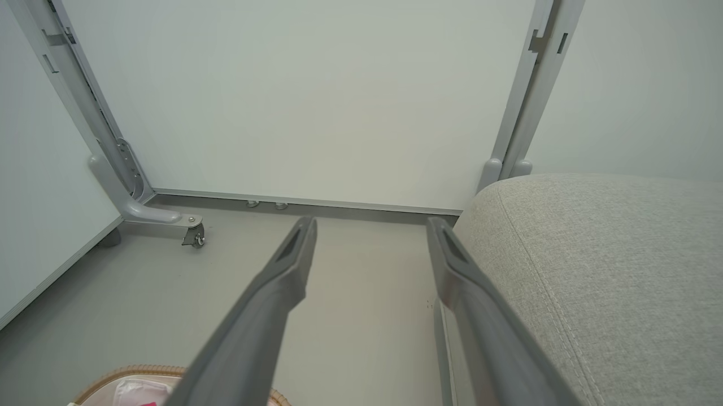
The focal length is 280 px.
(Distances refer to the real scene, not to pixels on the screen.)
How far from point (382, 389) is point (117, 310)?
2.064ft

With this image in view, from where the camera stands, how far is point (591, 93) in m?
0.565

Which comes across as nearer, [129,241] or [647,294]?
[647,294]

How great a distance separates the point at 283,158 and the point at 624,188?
697 mm

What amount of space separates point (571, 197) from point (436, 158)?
39.5 centimetres

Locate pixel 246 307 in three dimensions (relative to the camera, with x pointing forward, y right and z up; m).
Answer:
(0.072, -0.031, -0.022)

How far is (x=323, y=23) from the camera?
545 millimetres

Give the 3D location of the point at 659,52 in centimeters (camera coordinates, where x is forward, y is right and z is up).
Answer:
(50.4, 58.2, 33.6)

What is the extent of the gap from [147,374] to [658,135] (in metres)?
1.082

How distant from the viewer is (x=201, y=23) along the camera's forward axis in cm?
56.6

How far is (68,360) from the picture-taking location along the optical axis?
52.1cm

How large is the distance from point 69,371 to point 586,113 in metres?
1.203

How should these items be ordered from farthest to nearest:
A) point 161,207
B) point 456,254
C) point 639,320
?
point 161,207 > point 639,320 > point 456,254

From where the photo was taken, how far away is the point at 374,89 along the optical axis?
612 millimetres

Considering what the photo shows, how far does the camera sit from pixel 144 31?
0.585m

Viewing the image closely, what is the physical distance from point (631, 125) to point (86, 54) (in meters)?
1.294

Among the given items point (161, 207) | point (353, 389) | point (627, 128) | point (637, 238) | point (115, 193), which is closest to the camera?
point (637, 238)

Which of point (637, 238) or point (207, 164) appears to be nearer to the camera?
point (637, 238)

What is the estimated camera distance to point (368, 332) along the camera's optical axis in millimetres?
585

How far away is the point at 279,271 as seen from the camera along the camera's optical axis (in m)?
0.083

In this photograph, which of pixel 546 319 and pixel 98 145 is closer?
pixel 546 319

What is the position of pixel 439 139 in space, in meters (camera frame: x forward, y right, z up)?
(0.665, 0.181, 0.202)

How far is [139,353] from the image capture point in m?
0.541
